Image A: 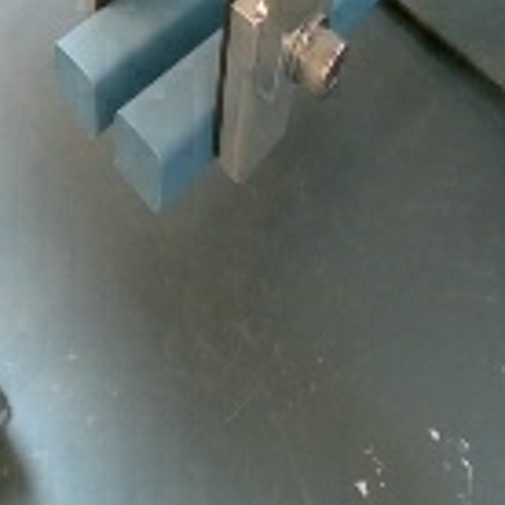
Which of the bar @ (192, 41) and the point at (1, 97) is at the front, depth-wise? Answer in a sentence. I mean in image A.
From the camera's viewpoint, the closer of the bar @ (192, 41) and the point at (1, 97) is the bar @ (192, 41).
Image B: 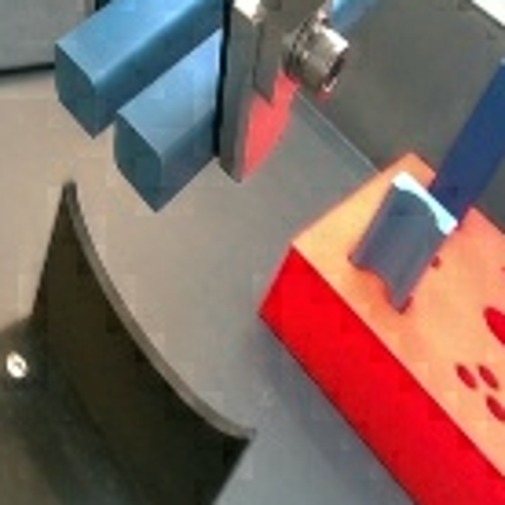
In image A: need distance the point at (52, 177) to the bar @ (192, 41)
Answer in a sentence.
As the crow flies, the point at (52, 177) to the bar @ (192, 41) is 8.0 centimeters.
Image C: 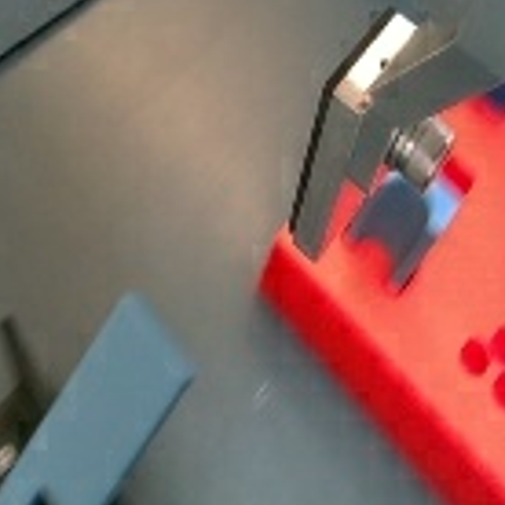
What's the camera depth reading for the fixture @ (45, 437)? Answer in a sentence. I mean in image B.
The estimated depth of the fixture @ (45, 437) from the camera is 25.8 centimeters.
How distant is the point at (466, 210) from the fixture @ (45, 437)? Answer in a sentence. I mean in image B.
Between the fixture @ (45, 437) and the point at (466, 210), the distance is 35.4 centimeters.
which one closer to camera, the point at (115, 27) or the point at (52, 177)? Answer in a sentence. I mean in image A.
Comparing the point at (115, 27) and the point at (52, 177), the smaller distance from the camera belongs to the point at (115, 27).
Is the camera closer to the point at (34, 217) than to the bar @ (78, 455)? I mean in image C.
No
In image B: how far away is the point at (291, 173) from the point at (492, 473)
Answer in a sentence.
The point at (492, 473) and the point at (291, 173) are 25.7 centimeters apart.
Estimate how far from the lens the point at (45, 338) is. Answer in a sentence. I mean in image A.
The estimated depth of the point at (45, 338) from the camera is 17.3 centimeters.
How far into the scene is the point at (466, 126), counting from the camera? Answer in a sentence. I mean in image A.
The camera's distance to the point at (466, 126) comes out to 24.1 centimeters.
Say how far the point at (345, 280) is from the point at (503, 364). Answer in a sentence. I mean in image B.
The Euclidean distance from the point at (345, 280) to the point at (503, 364) measures 11.2 centimeters.
